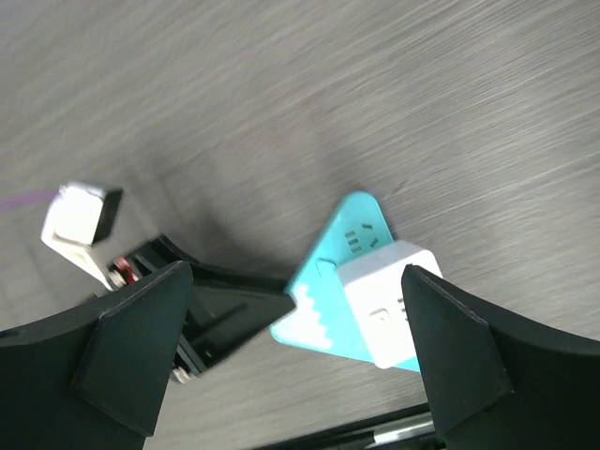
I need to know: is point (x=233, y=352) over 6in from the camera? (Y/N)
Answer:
Y
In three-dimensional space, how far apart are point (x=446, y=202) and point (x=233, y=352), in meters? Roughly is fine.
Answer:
About 0.20m
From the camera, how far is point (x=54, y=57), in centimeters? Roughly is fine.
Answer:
About 35cm
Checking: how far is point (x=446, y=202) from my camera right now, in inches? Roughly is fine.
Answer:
About 12in
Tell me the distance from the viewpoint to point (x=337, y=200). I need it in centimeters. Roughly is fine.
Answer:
About 31cm
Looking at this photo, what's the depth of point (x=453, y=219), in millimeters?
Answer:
About 296mm
